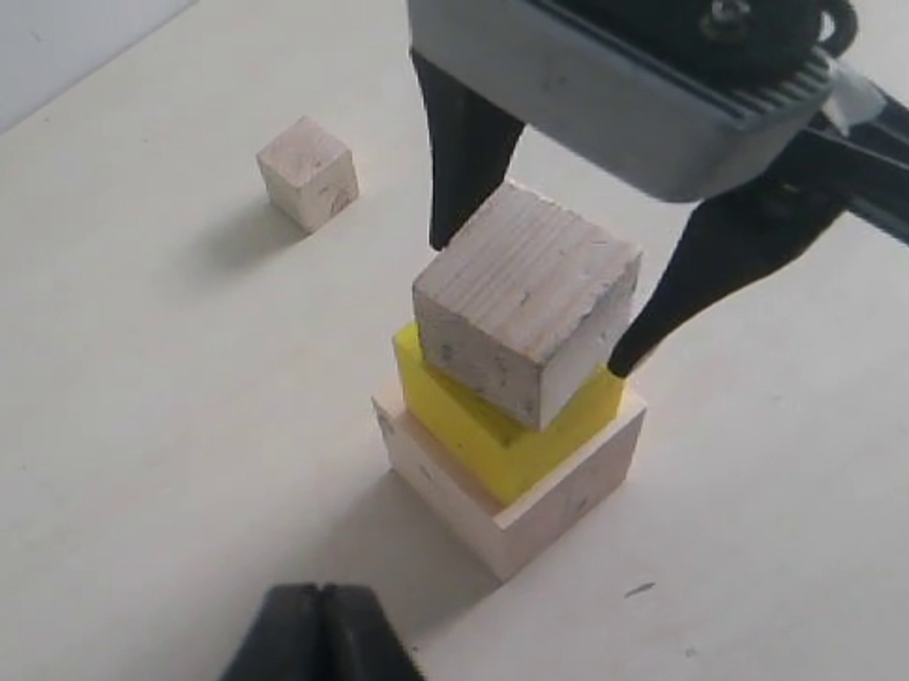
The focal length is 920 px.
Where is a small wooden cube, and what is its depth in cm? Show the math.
Pixel: (308, 173)
Endpoints: (278, 135), (340, 213)
Size in pixels = sqrt((340 - 278)^2 + (213 - 135)^2) = 100 px
Physical size: about 5.6 cm
Depth = focal length * physical size / size in pixels = 920 * 5.6 / 100 = 51.5 cm
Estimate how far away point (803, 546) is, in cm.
41.2
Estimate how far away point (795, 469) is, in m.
0.428
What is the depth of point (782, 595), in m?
0.404
